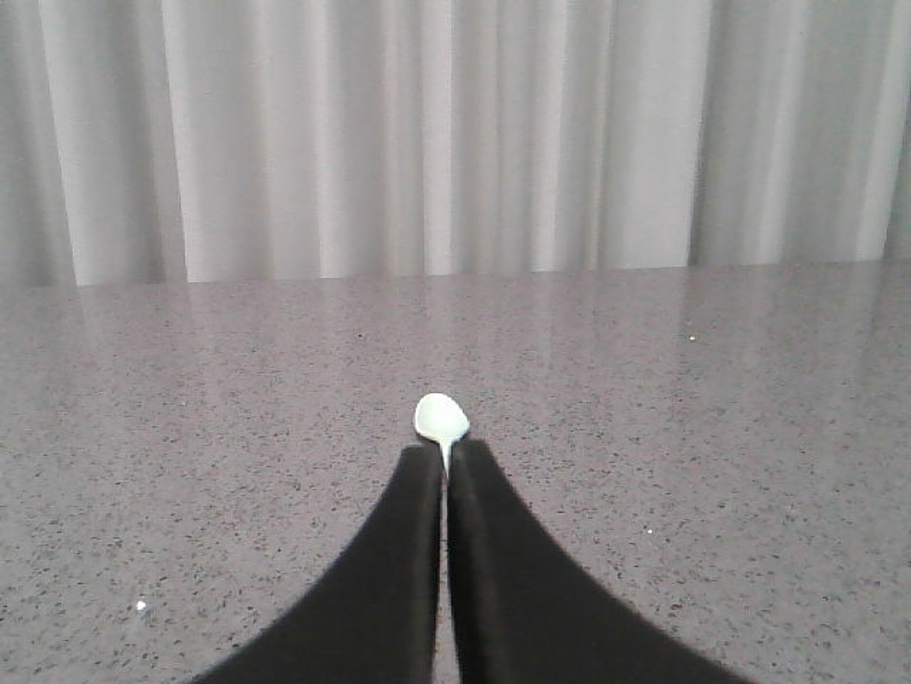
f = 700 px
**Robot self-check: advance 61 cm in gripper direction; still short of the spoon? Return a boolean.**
false

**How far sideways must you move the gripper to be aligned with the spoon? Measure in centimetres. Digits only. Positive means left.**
-0.5

